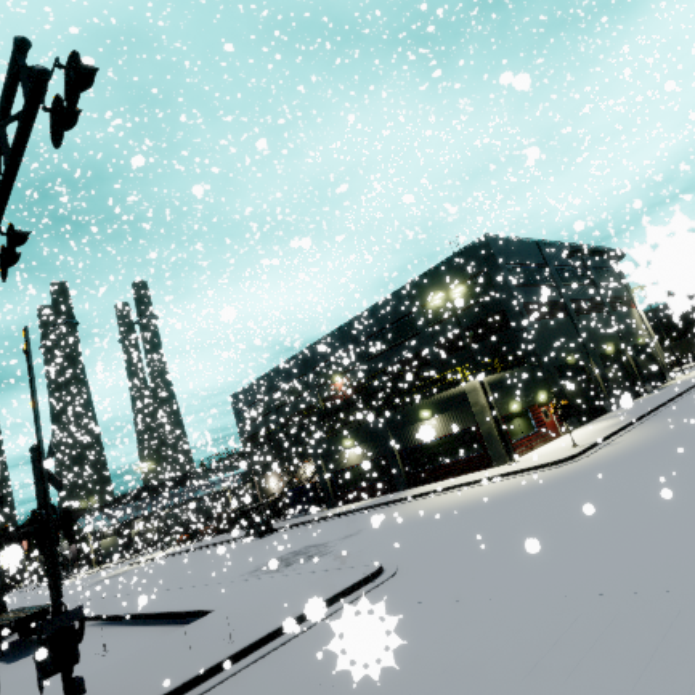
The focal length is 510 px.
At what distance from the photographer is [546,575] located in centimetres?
1008

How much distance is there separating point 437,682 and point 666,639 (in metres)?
3.04

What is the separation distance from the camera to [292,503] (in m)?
43.8

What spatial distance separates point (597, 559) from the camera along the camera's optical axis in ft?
32.5

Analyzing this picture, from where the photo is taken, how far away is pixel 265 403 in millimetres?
60712

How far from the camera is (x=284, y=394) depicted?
57741 mm

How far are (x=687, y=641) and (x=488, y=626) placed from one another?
10.6 ft

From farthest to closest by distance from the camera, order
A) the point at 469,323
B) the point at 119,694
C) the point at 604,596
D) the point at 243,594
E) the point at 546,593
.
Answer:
the point at 469,323 → the point at 243,594 → the point at 119,694 → the point at 546,593 → the point at 604,596

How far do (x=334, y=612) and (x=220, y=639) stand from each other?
2.81m

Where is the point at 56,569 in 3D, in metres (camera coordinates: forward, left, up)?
(10.27, 5.39, -4.09)

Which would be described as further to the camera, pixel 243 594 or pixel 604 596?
pixel 243 594

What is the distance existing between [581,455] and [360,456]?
57.4 feet

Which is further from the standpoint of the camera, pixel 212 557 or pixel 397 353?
pixel 397 353

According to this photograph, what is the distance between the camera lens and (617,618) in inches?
290

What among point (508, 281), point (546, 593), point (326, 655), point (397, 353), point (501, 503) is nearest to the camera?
point (546, 593)

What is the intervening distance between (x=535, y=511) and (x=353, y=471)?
77.1ft

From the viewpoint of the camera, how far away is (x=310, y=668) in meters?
9.81

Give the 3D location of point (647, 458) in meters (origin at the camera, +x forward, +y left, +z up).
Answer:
(17.72, -10.43, -3.79)

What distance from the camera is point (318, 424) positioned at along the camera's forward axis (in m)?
53.6

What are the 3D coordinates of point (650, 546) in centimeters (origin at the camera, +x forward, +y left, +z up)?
(955, -560, -362)

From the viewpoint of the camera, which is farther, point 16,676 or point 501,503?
point 16,676

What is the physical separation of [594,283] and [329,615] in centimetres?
4324

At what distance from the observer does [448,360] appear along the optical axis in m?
40.7
